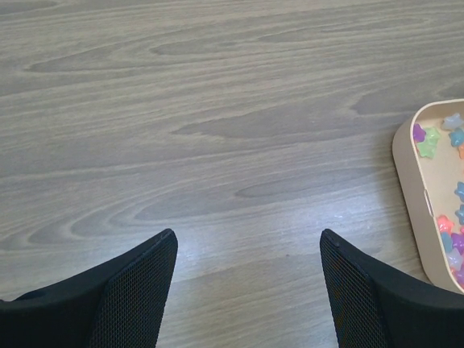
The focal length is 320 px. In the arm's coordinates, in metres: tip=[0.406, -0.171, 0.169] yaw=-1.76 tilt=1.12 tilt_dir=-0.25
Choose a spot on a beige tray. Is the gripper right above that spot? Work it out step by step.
Beige tray: pixel (428, 199)
Where the gripper would land: (234, 256)
Gap right in the picture: about 0.171 m
Gap up in the picture: about 0.047 m
Picture right, in the arm's axes = (cos(yaw), sin(yaw)) = (cos(-1.76), sin(-1.76)) = (-0.188, -0.982)
Picture up, in the arm's axes = (-sin(yaw), cos(yaw)) = (0.982, -0.188)
Move = gap right * picture right + gap up * picture up = 0.171 * (-0.188, -0.982) + 0.047 * (0.982, -0.188) = (0.014, -0.177) m
Goal = tip + move = (0.406, -0.171) + (0.014, -0.177) = (0.420, -0.348) m
Length of the move = sqrt(0.014^2 + (-0.177)^2) = 0.178 m
Lined up (within 0.02 m)? 0.178 >= 0.02, so no
